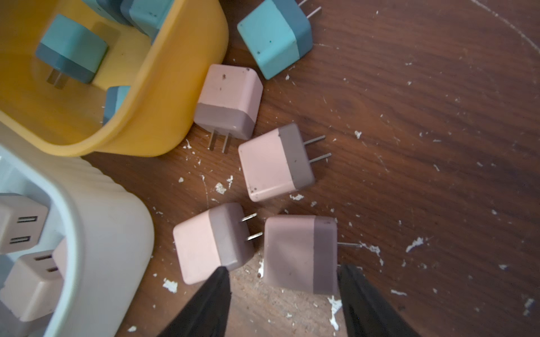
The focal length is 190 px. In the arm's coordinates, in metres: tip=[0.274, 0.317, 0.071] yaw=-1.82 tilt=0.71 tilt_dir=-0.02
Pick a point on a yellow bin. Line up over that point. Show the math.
Yellow bin: at (184, 39)
Where the gripper would land: (287, 263)
Offset right in the image ≈ -0.060 m
Offset up in the image ≈ 0.130 m
Image right, in the arm's axes = (cos(yaw), sin(yaw)) = (cos(-1.82), sin(-1.82)) = (-0.247, -0.969)
Image up, in the arm's axes = (-sin(yaw), cos(yaw)) = (0.969, -0.247)
Move = offset right × image right + offset up × image up = -0.060 × (-0.247, -0.969) + 0.130 × (0.969, -0.247) = (0.141, 0.026) m
Goal = tip + move = (0.274, 0.317) + (0.141, 0.026) = (0.415, 0.343) m
Distance to move = √(0.141² + 0.026²) = 0.143 m
Lined up to begin with (within 0.02 m)? 0.143 ≥ 0.02, so no
